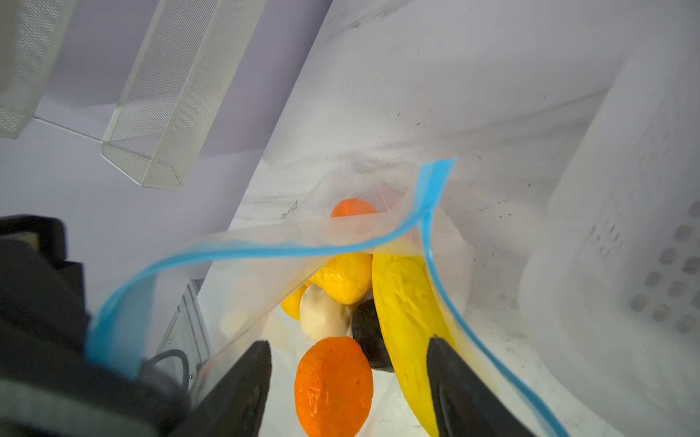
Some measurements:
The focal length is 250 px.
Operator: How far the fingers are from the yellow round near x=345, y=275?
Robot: about 11.5 cm
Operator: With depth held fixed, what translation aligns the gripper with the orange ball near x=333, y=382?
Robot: left 0.7 cm / down 8.2 cm
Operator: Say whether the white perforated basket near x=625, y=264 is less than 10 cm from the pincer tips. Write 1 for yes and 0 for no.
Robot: 0
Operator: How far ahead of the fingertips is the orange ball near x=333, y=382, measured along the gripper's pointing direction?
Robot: about 3.7 cm
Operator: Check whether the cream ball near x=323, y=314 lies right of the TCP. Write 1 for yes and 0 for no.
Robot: 0
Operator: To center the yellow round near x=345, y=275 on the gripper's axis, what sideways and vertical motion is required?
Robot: right 0.2 cm / down 5.3 cm
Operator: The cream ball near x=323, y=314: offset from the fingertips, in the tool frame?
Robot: left 1.9 cm / down 9.9 cm / forward 10.5 cm
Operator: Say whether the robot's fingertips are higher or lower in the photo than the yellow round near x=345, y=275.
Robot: lower
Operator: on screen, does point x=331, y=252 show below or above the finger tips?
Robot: above
